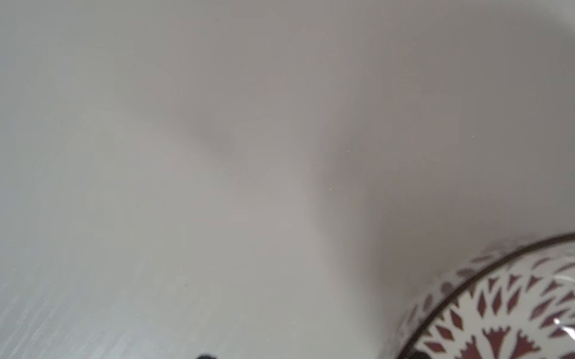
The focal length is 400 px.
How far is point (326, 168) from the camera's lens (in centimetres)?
14.9

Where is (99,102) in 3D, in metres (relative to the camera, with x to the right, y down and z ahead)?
(-0.068, -0.027, 0.150)

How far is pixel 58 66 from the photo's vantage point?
14.9 centimetres

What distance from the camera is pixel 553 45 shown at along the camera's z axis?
141mm

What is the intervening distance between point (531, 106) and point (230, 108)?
0.11 metres

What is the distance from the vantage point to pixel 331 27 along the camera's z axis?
0.472ft

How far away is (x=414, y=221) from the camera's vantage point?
0.15 m

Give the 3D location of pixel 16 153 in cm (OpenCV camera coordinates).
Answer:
(-9.7, -1.0, 15.3)

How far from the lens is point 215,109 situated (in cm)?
14.8

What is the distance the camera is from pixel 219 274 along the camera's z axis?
0.15 m

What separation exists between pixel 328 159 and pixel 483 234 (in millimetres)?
65

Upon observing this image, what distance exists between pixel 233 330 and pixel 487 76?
0.13m

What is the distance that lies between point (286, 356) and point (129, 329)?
58 millimetres

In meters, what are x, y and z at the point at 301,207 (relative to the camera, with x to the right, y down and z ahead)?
(0.006, 0.009, 0.151)

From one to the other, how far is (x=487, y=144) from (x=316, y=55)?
0.236 ft

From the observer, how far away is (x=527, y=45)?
0.465 ft

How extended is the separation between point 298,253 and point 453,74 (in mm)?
86

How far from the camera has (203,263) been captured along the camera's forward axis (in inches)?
6.07
